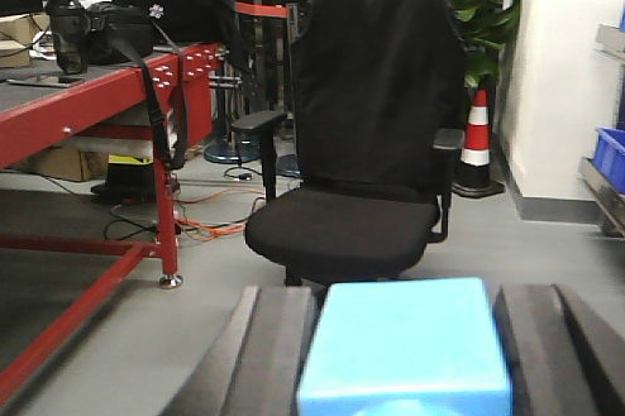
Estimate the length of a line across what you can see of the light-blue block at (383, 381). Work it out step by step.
Actual size ≈ 2.8 cm
Edge pixels: (300, 381), (510, 381)
Size in pixels = 510 − 300 = 210 px
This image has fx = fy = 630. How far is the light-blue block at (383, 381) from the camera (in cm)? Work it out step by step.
Distance from the camera = focal length × actual size / size in pixels = 630 × 2.8 / 210 = 8.4 cm
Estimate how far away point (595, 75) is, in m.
2.542
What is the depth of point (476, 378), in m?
0.082
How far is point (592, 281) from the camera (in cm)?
226.8
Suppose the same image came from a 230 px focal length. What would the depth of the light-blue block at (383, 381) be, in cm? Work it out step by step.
Distance from the camera = focal length × actual size / size in pixels = 230 × 2.8 / 210 = 3.1 cm
